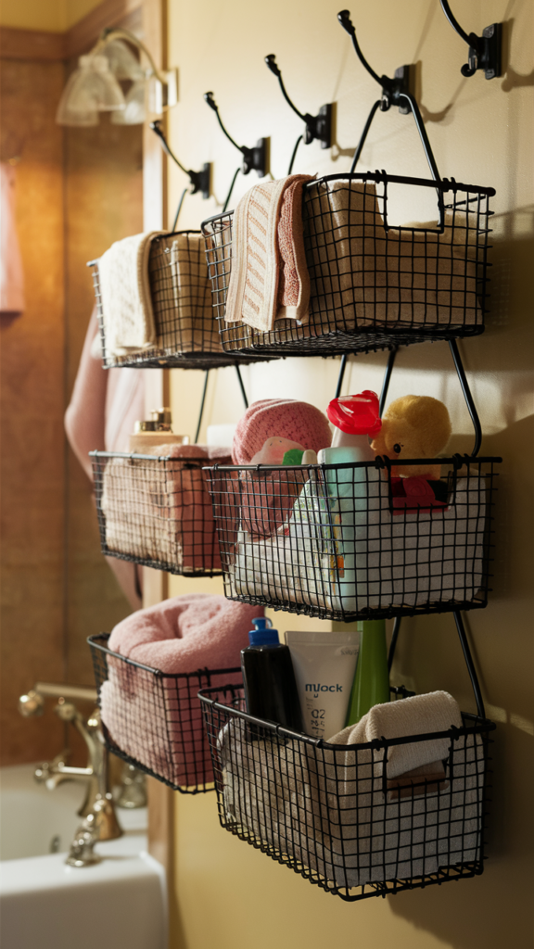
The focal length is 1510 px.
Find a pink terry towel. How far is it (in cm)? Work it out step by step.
Pixel: (165, 696)
Edges: (145, 765), (201, 593)
Apparent span = sqrt((201 - 145)**2 + (765 - 593)**2) = 181 px
Real span ~ 23.9 cm
Distance from the camera = focal length * real span / apparent span = 1510 * 23.9 / 181 = 199.4 cm
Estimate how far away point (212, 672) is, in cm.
193.9
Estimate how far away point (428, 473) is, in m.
1.564
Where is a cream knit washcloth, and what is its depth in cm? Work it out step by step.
Pixel: (268, 256)
Edges: (260, 330), (277, 181)
Apparent span = sqrt((277 - 260)**2 + (330 - 181)**2) = 150 px
Real span ~ 16.0 cm
Distance from the camera = focal length * real span / apparent span = 1510 * 16.0 / 150 = 161.1 cm
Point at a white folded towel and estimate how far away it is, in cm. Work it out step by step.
Pixel: (403, 727)
Edges: (330, 744), (461, 715)
Apparent span = sqrt((461 - 330)**2 + (744 - 715)**2) = 134 px
Real span ~ 13.9 cm
Distance from the camera = focal length * real span / apparent span = 1510 * 13.9 / 134 = 156.6 cm
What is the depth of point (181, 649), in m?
1.955
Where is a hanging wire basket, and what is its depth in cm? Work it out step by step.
Pixel: (357, 536)
Edges: (218, 532), (489, 538)
Apparent span = sqrt((489 - 218)**2 + (538 - 532)**2) = 271 px
Real span ~ 28.1 cm
Distance from the camera = focal length * real span / apparent span = 1510 * 28.1 / 271 = 156.6 cm
